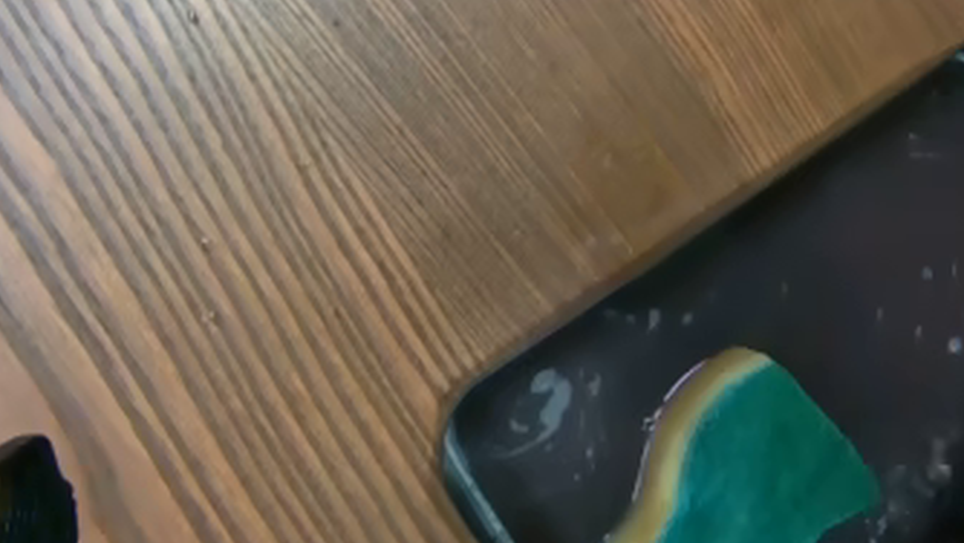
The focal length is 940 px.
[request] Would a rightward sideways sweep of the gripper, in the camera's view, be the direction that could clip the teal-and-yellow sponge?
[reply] Yes.
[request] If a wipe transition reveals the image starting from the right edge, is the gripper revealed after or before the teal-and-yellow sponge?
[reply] After.
